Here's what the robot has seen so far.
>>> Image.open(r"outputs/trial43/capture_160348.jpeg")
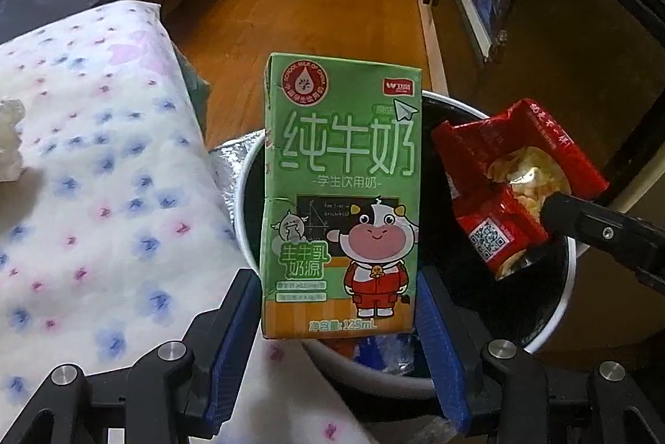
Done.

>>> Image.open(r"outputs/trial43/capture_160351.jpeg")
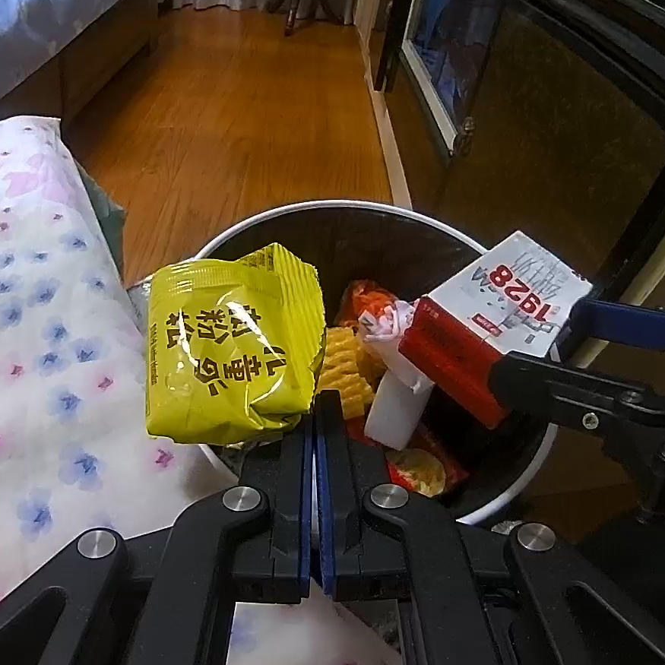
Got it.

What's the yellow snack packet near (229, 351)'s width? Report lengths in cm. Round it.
A grasp on the yellow snack packet near (229, 351) requires a jaw opening of about 4 cm.

